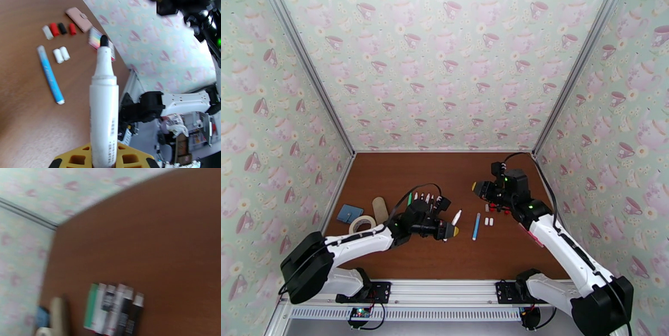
[request] Can you estimate how far the surface at (150, 197) is from the surface at (156, 244)?
[reply] Close to 0.149 metres.
[request] Check if the surface at (133, 312) is closer to camera than the surface at (150, 197).
[reply] yes
[request] Report the depth value at the surface at (198, 177).
[reply] I'd say 0.368 metres.
[request] From this vantage point, how far off is the surface at (156, 244)?
[reply] Depth: 0.389 metres.
[request] Which is at less depth: the surface at (135, 189) or the surface at (190, 193)?
[reply] The surface at (190, 193) sits closer.
[request] How far off is the surface at (179, 176) from whoever took this picture?
[reply] Maybe 0.411 metres.
